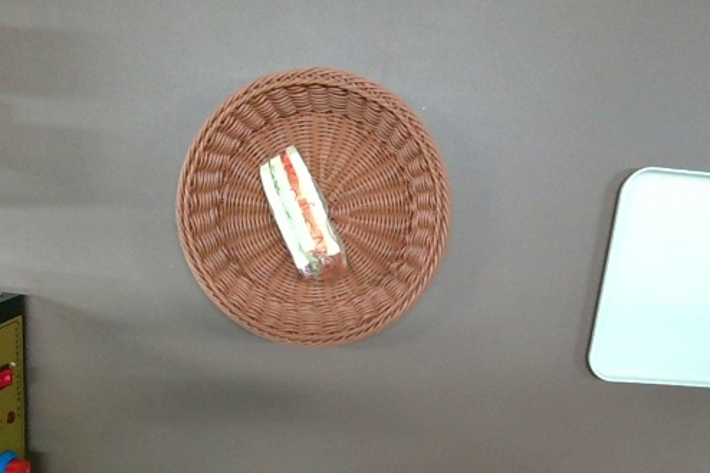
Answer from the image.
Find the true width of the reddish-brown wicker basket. About 29.4 cm
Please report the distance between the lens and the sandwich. About 55.6 cm
